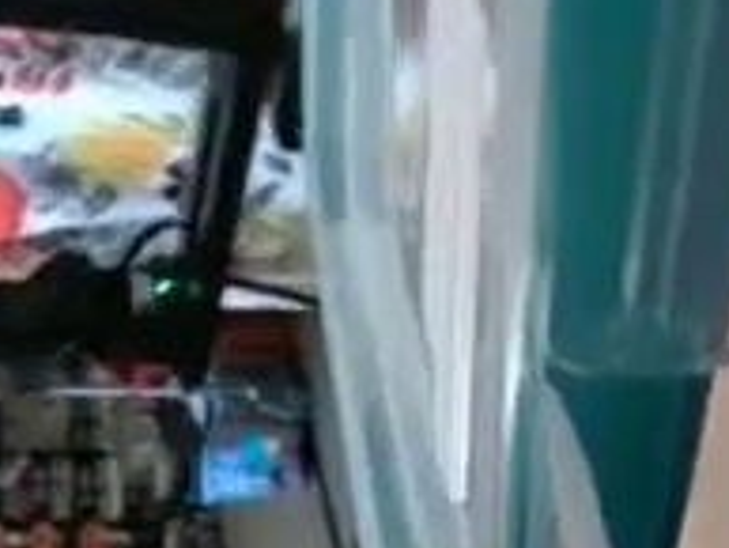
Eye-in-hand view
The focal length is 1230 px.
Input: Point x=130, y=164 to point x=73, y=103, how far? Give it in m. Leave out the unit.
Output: 0.18
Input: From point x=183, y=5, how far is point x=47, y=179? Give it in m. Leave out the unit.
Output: 2.07
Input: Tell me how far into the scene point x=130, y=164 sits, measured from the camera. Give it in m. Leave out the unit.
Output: 2.69
